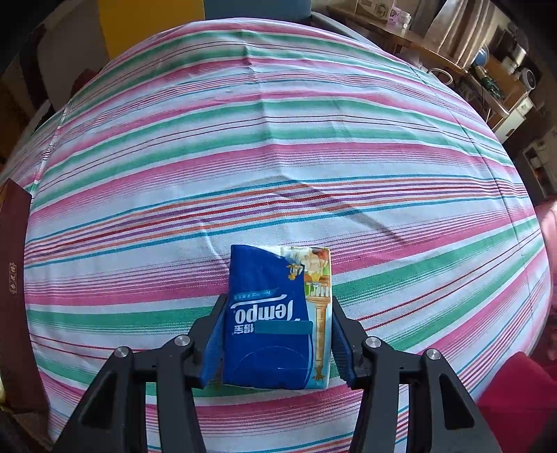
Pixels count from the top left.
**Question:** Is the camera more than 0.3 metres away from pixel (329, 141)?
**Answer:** no

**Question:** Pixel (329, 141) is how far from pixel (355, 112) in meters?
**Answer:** Looks like 0.065 metres.

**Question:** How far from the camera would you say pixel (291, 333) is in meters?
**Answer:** Pixel (291, 333) sits about 0.094 metres away.

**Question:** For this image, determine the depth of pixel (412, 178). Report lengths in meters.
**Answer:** About 0.165 metres.

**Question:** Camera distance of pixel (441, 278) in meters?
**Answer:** Pixel (441, 278) sits about 0.133 metres away.

